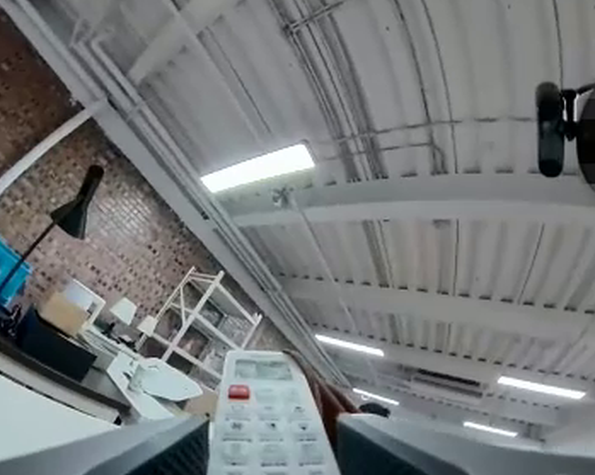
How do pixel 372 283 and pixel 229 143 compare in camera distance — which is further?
pixel 372 283

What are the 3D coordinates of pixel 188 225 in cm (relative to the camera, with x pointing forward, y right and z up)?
(311.8, -137.8, 18.5)

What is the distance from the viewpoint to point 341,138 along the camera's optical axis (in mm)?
2217

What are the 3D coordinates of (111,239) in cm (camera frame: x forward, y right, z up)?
(234.0, -196.3, 5.3)

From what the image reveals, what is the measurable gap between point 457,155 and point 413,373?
13.730ft

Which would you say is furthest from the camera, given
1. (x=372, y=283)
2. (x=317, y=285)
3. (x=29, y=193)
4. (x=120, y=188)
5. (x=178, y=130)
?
(x=317, y=285)

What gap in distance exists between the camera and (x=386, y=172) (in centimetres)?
231.3

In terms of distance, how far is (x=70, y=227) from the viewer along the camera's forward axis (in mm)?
611

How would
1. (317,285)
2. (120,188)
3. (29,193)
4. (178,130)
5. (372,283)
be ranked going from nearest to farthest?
(29,193)
(120,188)
(178,130)
(372,283)
(317,285)

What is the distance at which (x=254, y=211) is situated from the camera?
290.4 centimetres

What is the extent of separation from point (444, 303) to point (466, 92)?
2.358 metres

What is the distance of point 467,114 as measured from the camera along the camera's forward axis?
1677 mm

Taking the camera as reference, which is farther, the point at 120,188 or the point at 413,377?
the point at 413,377

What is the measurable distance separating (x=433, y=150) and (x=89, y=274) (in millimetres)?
3352

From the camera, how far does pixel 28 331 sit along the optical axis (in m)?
0.380

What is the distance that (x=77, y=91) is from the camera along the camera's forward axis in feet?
6.674

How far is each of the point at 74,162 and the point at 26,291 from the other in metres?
1.378

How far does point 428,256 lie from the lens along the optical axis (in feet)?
8.827

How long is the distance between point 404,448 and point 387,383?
584.3 cm

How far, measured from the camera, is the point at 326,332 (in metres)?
4.839

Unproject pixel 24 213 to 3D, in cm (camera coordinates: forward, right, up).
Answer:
(164.0, -247.2, 36.2)

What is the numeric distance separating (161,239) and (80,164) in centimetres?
123.1

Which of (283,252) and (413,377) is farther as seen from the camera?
(413,377)
